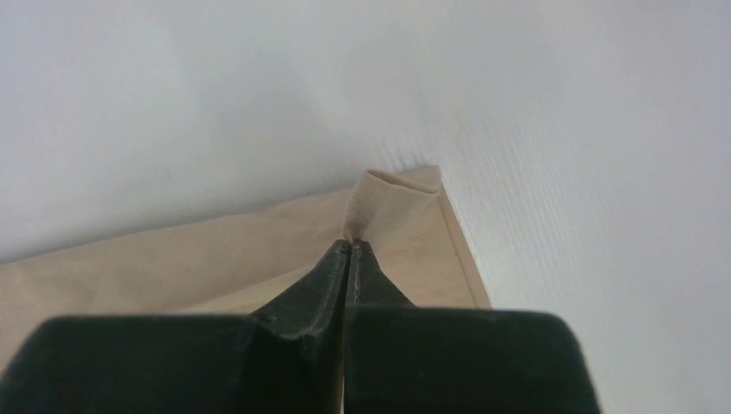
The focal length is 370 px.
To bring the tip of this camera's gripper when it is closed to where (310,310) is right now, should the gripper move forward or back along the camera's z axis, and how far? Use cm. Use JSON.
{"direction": "back", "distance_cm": 7.0}

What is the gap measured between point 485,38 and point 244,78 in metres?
0.156

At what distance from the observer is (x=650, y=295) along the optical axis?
250mm

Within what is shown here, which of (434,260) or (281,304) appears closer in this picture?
(281,304)

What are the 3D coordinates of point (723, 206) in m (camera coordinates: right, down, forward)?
(0.243, 0.001, 0.246)

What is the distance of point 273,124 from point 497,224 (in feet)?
0.526

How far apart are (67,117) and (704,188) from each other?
42.1cm

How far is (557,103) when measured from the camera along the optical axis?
23.9 centimetres

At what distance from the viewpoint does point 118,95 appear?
0.768 ft

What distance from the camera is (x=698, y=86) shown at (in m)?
0.239

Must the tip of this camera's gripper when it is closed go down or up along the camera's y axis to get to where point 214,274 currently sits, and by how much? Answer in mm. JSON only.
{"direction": "down", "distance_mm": 26}

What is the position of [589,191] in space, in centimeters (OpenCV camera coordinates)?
(15.1, -0.9, 24.3)

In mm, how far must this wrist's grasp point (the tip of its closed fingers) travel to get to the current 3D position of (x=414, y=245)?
101

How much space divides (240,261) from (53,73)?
0.555 feet

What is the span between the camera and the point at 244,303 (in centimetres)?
23.7

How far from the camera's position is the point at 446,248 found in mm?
244

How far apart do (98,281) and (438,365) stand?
0.879ft

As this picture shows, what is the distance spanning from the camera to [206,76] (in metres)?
0.234

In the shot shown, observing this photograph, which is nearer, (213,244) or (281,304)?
(281,304)

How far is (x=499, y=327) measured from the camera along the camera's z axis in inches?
1.32

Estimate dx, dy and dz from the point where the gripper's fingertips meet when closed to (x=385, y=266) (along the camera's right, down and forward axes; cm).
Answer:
(2.2, 2.2, 9.1)

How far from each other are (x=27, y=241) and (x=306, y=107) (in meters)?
0.203

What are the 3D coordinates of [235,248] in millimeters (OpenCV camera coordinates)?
(-80, 28, 234)

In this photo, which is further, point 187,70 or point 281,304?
point 187,70

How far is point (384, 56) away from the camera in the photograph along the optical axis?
0.235 meters
